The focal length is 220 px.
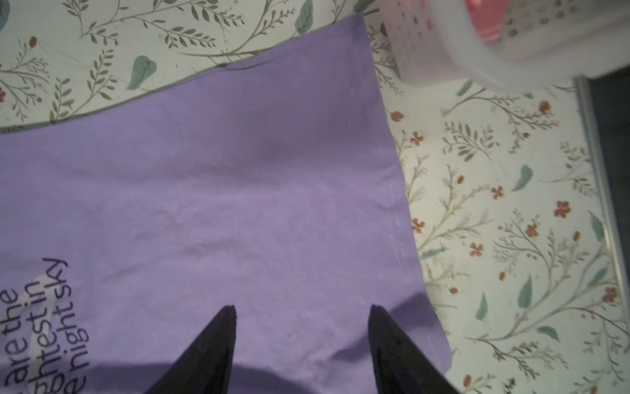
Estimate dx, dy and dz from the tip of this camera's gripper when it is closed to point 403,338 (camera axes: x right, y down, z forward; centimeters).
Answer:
(3.4, -0.5, -2.0)

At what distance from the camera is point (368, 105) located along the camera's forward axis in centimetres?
20.1

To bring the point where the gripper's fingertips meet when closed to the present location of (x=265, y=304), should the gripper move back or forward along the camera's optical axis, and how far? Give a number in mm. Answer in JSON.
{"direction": "forward", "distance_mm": 106}

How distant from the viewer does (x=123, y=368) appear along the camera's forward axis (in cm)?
19.4

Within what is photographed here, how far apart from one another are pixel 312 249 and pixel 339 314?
6.3cm

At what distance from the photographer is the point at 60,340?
0.191m

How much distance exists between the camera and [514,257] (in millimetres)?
213

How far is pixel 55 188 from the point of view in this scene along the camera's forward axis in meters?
0.188

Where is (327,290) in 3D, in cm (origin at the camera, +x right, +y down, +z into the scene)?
(2.1, 8.5, 20.4)

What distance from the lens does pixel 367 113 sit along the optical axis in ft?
0.661

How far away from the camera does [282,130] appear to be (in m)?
0.198

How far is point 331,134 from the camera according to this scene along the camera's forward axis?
0.200 m

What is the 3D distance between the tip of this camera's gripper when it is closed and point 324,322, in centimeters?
12.8

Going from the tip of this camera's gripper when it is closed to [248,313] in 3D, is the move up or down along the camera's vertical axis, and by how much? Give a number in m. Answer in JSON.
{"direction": "down", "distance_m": 0.052}

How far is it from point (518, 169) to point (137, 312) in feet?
1.216

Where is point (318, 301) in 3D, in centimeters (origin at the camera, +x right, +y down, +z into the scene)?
(1.2, 9.4, 20.3)

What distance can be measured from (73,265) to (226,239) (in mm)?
131

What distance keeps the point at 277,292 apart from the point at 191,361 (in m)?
0.143

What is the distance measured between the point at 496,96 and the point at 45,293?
43.8 centimetres

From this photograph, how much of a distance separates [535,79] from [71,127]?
315 mm

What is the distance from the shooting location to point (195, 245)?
0.642 ft

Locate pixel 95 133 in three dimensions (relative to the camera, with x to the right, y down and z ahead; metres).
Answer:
(-0.178, -0.047, 0.189)
